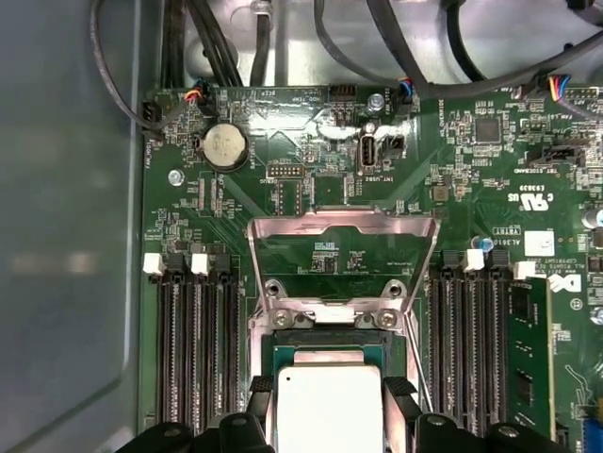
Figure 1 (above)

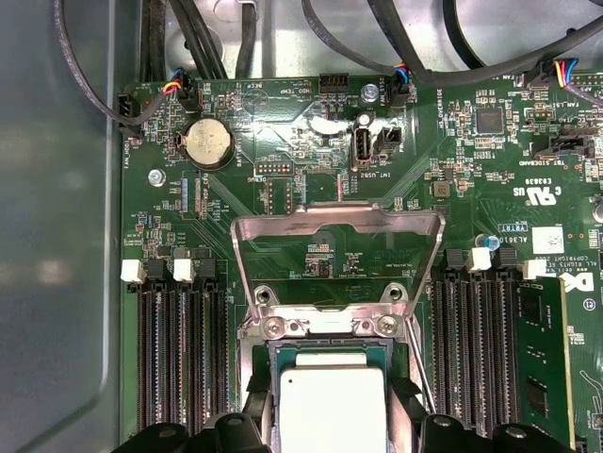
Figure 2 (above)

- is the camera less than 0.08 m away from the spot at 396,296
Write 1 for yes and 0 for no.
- 0
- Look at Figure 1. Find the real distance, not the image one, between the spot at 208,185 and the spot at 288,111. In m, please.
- The direct distance between the spot at 208,185 and the spot at 288,111 works out to 0.052 m.
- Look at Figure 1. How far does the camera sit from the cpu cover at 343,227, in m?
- In camera coordinates, the cpu cover at 343,227 has a depth of 0.175 m.
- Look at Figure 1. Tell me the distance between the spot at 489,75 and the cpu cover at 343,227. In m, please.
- Going straight from the spot at 489,75 to the cpu cover at 343,227 covers 0.110 m.
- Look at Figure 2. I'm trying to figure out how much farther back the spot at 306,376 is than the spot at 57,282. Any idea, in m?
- Along the optical axis, the spot at 306,376 is offset behind the spot at 57,282 by 0.023 m.
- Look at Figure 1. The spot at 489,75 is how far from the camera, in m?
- The spot at 489,75 is at a depth of 0.188 m.
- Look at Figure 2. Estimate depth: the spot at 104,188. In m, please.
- Seen from the camera, the spot at 104,188 lies at a depth of 0.156 m.
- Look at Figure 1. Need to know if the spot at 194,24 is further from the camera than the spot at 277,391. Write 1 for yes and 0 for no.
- 1
